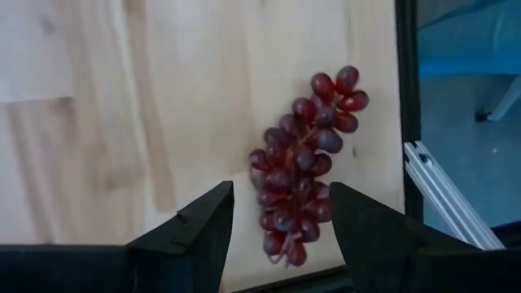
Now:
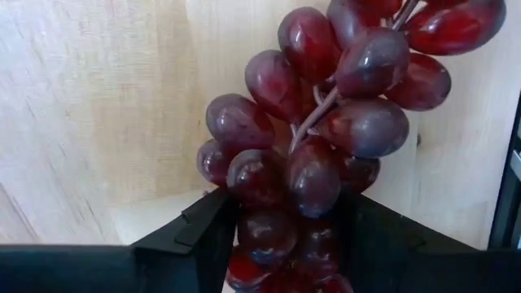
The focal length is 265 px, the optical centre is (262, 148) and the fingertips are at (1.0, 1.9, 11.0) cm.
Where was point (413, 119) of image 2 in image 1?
[345, 138]
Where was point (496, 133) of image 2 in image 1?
[393, 153]
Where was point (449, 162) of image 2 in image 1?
[371, 165]
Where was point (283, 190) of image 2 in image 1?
[294, 162]
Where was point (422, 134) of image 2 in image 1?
[356, 151]
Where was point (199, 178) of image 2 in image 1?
[251, 166]
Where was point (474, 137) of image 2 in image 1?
[380, 153]
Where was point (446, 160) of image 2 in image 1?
[369, 164]
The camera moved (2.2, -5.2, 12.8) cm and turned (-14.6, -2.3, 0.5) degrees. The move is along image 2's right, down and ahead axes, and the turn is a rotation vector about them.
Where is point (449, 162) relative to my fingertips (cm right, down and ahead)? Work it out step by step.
In image 1: (371, 165)
Lens distortion: small
Corrected for the turn = (371, 165) rotated by (14.6, 2.3, -0.5) degrees = (386, 95)
Disparity in y = 95 − 162 = -67 px
Pixels from centre = 95 − 148 = -53 px
Depth = (focal length × move down − pixels from centre × move ahead) / disparity = (265 × (-5.2) − (-53) × 12.8) / (-67) = (-1378 − (-678.4)) / (-67) = -699.6 / (-67) = 10.4 cm
Right of the camera = (x − centre x) × depth / focal length = (449 − 262) × 10.4 / 265 = 7.3 cm
Down from the camera = (y − centre y) × depth / focal length = (162 − 148) × 10.4 / 265 = 0.5 cm
From the fingertips = (right, down, depth) − fingertips = (7.3, 0.5, 10.4) − (1.0, 1.9, 11.0) = (6.3, -1.4, -0.6) cm
If I closed now, would that point be between the fingertips? no
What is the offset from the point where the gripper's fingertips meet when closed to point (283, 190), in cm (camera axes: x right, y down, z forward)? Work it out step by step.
In image 1: (294, 162)
Lens distortion: small
Corrected for the turn = (294, 162) rotated by (14.6, 2.3, -0.5) degrees = (305, 93)
Disparity in y = 93 − 190 = -97 px
Pixels from centre = 93 − 148 = -55 px
Depth = (focal length × move down − pixels from centre × move ahead) / disparity = (265 × (-5.2) − (-55) × 12.8) / (-97) = (-1378 − (-704)) / (-97) = -674 / (-97) = 6.9 cm
Right of the camera = (x − centre x) × depth / focal length = (283 − 262) × 6.9 / 265 = 0.5 cm
Down from the camera = (y − centre y) × depth / focal length = (190 − 148) × 6.9 / 265 = 1.1 cm
From the fingertips = (right, down, depth) − fingertips = (0.5, 1.1, 6.9) − (1.0, 1.9, 11.0) = (-0.5, -0.8, -4.1) cm
If I closed now, would that point be between the fingertips? no
